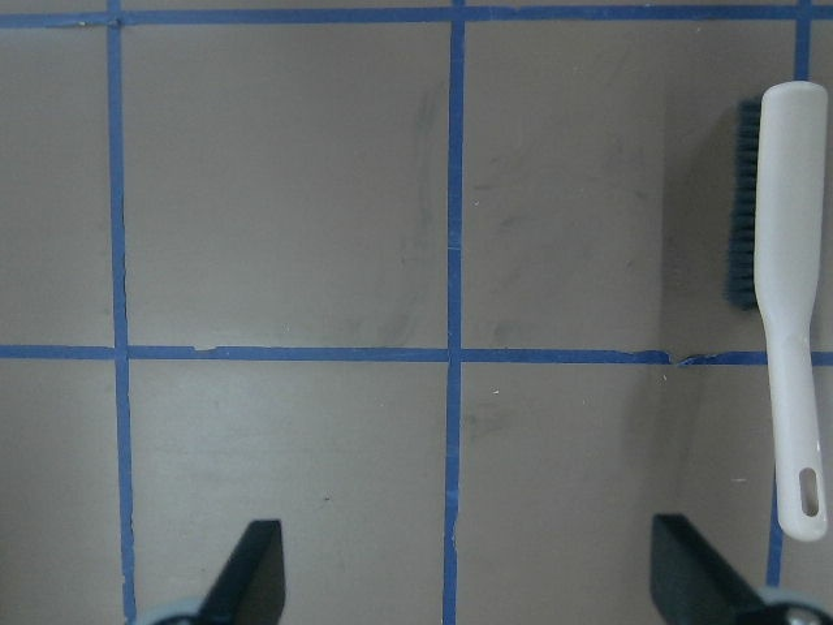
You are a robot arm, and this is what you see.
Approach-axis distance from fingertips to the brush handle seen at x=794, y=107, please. ~21.8 cm.
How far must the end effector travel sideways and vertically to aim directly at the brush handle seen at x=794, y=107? Right 21.5 cm, then up 16.4 cm.
